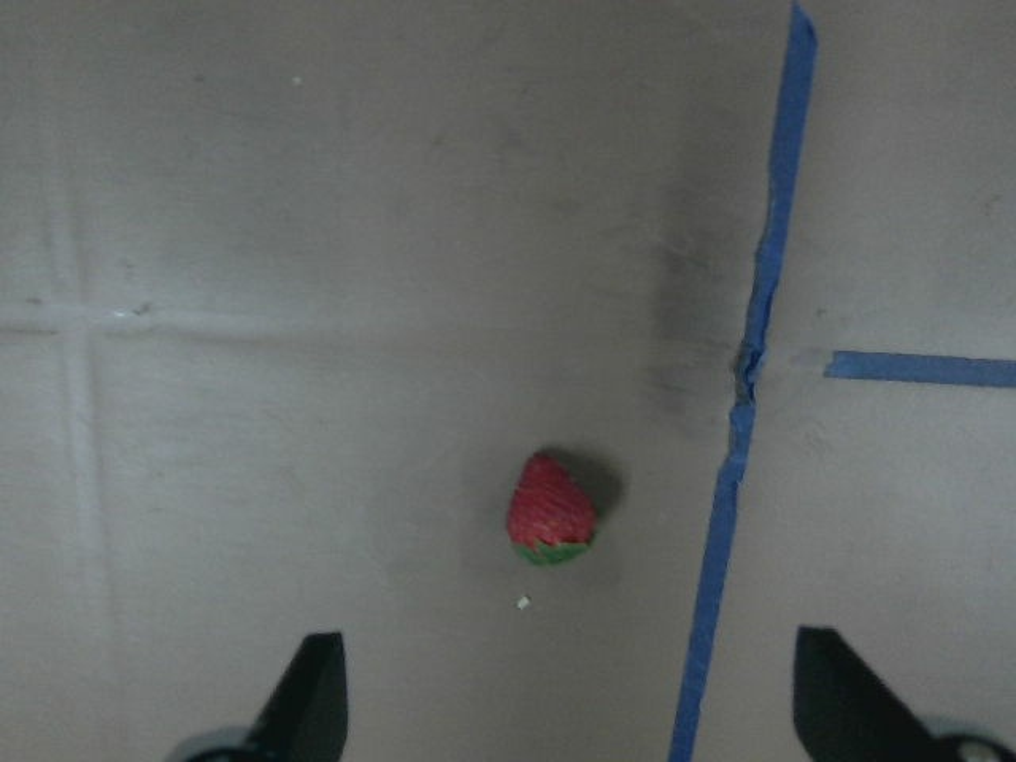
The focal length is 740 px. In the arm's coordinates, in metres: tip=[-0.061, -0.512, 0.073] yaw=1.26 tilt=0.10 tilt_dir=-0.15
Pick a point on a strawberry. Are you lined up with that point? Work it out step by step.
Strawberry: at (551, 516)
Going straight down, the gripper lands at: (547, 525)
Offset right in the image: about 0.001 m
Offset up in the image: about 0.003 m
Image right, in the arm's axes = (cos(yaw), sin(yaw)) = (cos(1.26), sin(1.26)) = (0.306, 0.952)
Image up, in the arm's axes = (-sin(yaw), cos(yaw)) = (-0.952, 0.306)
Move = offset right * image right + offset up * image up = 0.001 * (0.306, 0.952) + 0.003 * (-0.952, 0.306) = (-0.003, 0.002) m
Target = tip + move = (-0.061, -0.512) + (-0.003, 0.002) = (-0.064, -0.510) m
Distance to move = sqrt((-0.003)^2 + 0.002^2) = 0.004 m
Lined up (within 0.02 m)? 0.004 < 0.02, so yes
